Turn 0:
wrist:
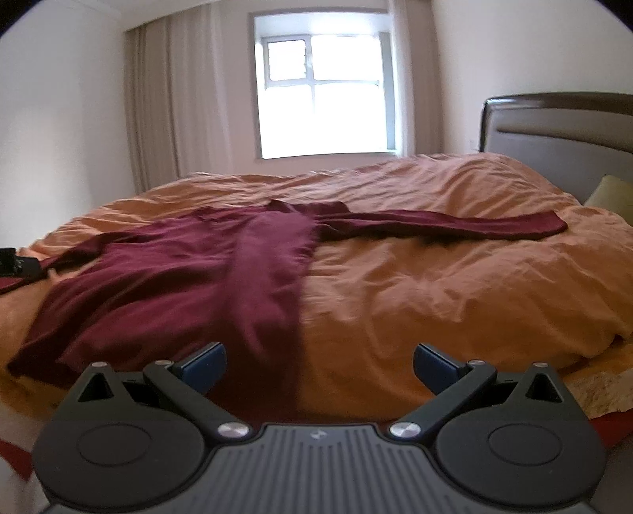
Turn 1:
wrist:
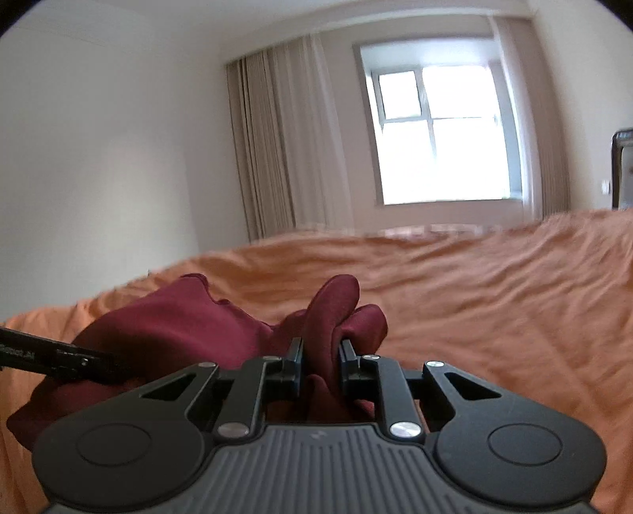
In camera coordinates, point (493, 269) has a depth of 0.47 m.
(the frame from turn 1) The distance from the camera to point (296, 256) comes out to 0.65 m.
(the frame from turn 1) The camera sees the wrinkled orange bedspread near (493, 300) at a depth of 0.37 m.
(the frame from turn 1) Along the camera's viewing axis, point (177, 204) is 2.10 m out.
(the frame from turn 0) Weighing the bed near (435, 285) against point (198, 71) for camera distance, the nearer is the bed near (435, 285).
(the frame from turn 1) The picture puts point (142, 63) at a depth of 1.51 m.
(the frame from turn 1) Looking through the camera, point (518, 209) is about 2.18 m away.
